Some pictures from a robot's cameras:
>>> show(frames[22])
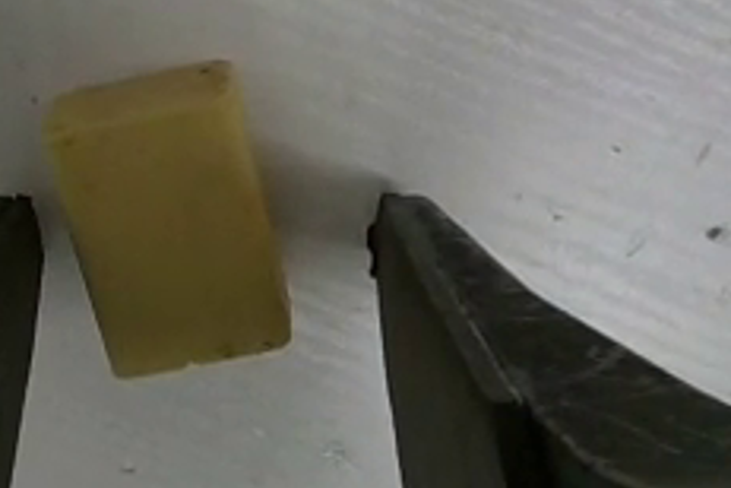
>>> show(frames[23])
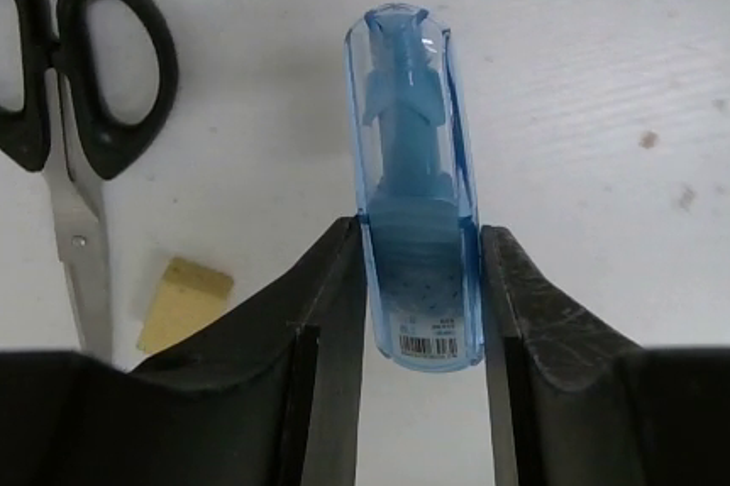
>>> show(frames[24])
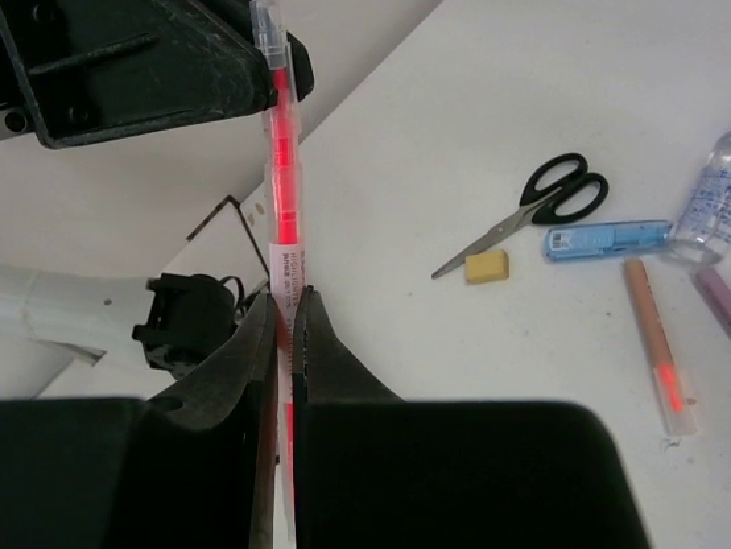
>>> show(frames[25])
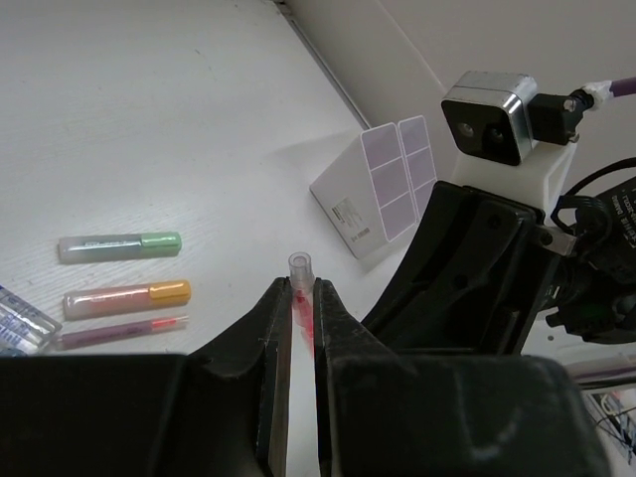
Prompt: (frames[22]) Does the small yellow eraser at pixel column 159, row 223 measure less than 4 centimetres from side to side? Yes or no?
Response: Yes.

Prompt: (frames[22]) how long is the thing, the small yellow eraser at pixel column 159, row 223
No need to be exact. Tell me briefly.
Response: Approximately 4 centimetres.

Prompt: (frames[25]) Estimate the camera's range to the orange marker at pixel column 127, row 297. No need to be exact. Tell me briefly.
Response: Looks like 38 centimetres.

